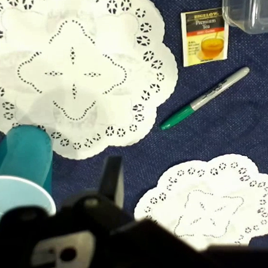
Query: the tea packet at 205,37, width
Tell me briefly.
Result: Around 2.2in across.
Query: what is distance of the tea packet at 205,37 to the camera
Answer in a sentence.
Result: I'd say 16.2in.
